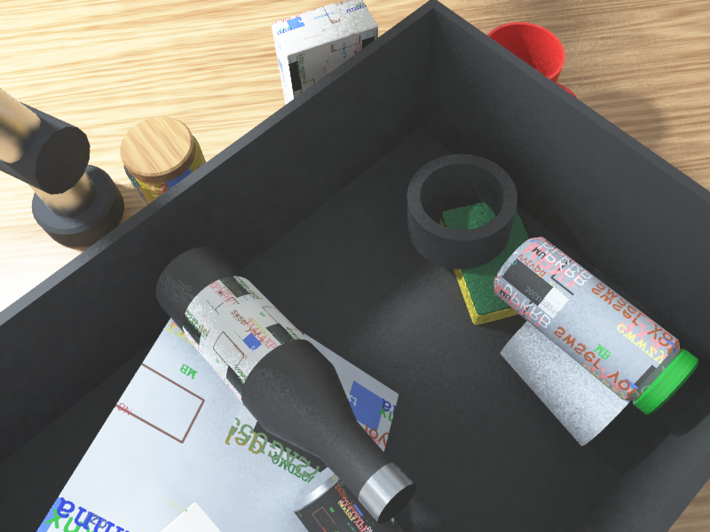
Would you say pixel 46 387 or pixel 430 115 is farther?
pixel 430 115

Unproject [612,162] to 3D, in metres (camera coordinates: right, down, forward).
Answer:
(0.211, -0.084, 0.521)

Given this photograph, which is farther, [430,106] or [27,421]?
[430,106]

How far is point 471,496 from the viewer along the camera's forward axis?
54.4 cm

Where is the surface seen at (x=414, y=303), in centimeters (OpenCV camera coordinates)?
(5.8, 3.7, 62.2)

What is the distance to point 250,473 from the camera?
465 millimetres

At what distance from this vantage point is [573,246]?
0.641 m

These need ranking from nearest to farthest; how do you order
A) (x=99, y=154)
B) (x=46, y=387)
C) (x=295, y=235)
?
(x=46, y=387) < (x=295, y=235) < (x=99, y=154)

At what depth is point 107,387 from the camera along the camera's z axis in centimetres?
59.2

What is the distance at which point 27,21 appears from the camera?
802 millimetres

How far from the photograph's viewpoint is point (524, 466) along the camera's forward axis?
55.4cm

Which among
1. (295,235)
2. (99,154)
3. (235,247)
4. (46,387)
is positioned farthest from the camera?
(99,154)

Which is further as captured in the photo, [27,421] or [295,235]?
[295,235]

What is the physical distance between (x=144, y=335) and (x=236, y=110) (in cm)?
28.9

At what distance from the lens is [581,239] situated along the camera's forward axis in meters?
0.623

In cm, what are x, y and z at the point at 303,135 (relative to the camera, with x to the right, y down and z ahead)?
(-4.4, -11.4, 55.4)

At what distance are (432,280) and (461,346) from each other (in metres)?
0.072

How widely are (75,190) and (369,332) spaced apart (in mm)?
312

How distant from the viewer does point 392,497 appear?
35.3 centimetres

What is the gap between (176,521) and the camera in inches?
14.72

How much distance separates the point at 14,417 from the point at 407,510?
1.107ft

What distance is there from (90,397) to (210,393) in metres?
0.175

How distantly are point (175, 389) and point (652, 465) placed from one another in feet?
1.202
